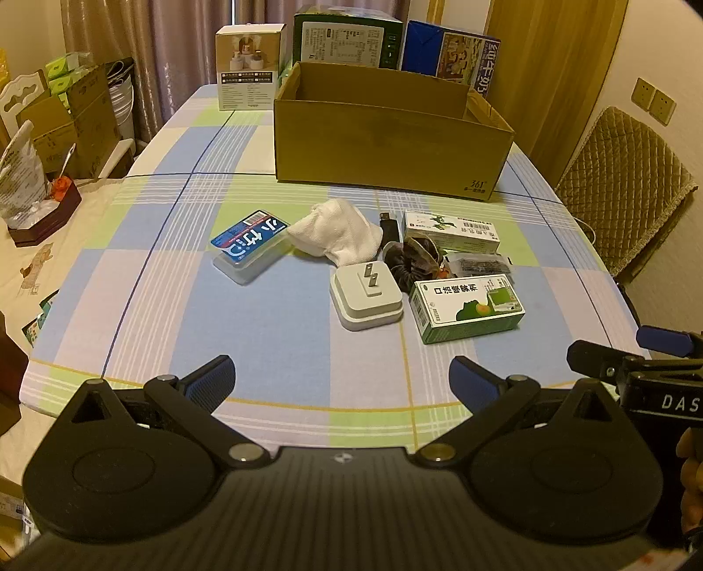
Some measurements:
Not the length, the width: how wide is the white plug adapter?
(a) 2.6 inches
(b) 1.2 inches
a

What's the spatial distance between the dark scrunchie located at (414, 258) and the white cloth located at (337, 231)?
(a) 3.4 inches
(b) 1.5 inches
(c) 7.4 inches
a

Looking at this photo, is the dark scrunchie or the white-and-green box located at (451, 231) farther from where the picture was taken?
(a) the white-and-green box
(b) the dark scrunchie
a

I want the one farther from the camera, the checked tablecloth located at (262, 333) or the open cardboard box located at (386, 144).
(a) the checked tablecloth
(b) the open cardboard box
b

Now find how far the green medicine box located at (467, 308) is from the black USB stick located at (389, 227).
(a) 6.1 inches
(b) 3.6 inches
(c) 2.1 inches
a

Please give distance of the white plug adapter located at (367, 298) from the black packet located at (481, 264).
(a) 2.8 inches
(b) 6.0 inches
(c) 0.6 inches
(d) 1.3 inches
b

